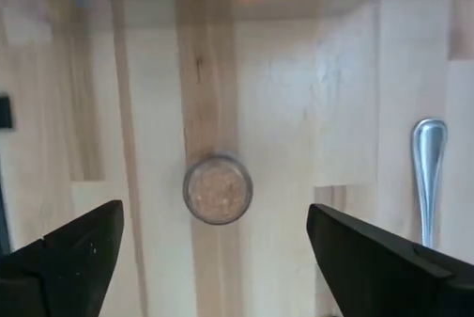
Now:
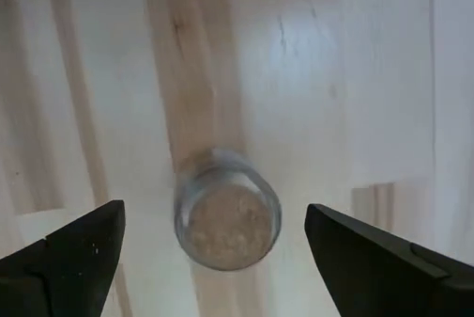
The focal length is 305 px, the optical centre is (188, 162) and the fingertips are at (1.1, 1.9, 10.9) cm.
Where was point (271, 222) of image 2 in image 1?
[245, 193]
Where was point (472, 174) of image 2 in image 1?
[405, 184]
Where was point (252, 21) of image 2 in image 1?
[250, 61]
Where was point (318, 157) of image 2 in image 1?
[291, 161]
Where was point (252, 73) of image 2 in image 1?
[247, 97]
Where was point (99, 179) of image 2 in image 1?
[131, 161]
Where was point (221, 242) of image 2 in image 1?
[211, 202]
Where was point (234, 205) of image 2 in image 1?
[221, 179]
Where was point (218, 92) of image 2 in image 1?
[222, 108]
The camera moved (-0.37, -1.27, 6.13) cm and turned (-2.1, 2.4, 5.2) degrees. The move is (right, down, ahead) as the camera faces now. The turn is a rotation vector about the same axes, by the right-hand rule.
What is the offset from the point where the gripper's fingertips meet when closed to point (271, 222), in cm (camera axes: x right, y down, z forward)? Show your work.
Same point in image 1: (245, 193)
Lens distortion: small
Corrected for the turn = (245, 193) rotated by (2.1, -2.4, -5.2) degrees = (234, 177)
Parallax in y = 177 - 222 = -45 px
Pixels from centre = 177 - 162 = 15 px
Depth = (focal length × move down - pixels from centre × move ahead) / parallax = (305 × (-1.27) - 15 × 6.13) / (-45) = (-387.35 - 91.95) / (-45) = -479.3 / (-45) = 10.7 cm
Right of the camera = (x - centre x) × depth / focal length = (271 - 188) × 10.7 / 305 = 2.9 cm
Down from the camera = (y - centre y) × depth / focal length = (222 - 162) × 10.7 / 305 = 2.1 cm
From the fingertips = (right, down, depth) - fingertips = (2.9, 2.1, 10.7) - (1.1, 1.9, 10.9) = (1.8, 0.2, -0.2) cm
Between the fingers? yes
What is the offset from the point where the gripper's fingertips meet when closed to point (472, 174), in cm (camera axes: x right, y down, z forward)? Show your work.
Same point in image 1: (405, 184)
Lens distortion: small
Corrected for the turn = (405, 184) rotated by (2.1, -2.4, -5.2) degrees = (387, 154)
Parallax in x = 387 - 472 = -85 px
Pixels from centre = 387 - 188 = 199 px
Depth = (focal length × move right - pixels from centre × move ahead) / parallax = (305 × (-0.37) - 199 × 6.13) / (-85) = (-112.85 - 1219.87) / (-85) = -1332.72 / (-85) = 15.7 cm
Right of the camera ≈ 14.8 cm
Down from the camera ≈ 0.6 cm
From the fingertips = (right, down, depth) - fingertips = (14.8, 0.6, 15.7) - (1.1, 1.9, 10.9) = (13.7, -1.3, 4.8) cm
Between the fingers? no
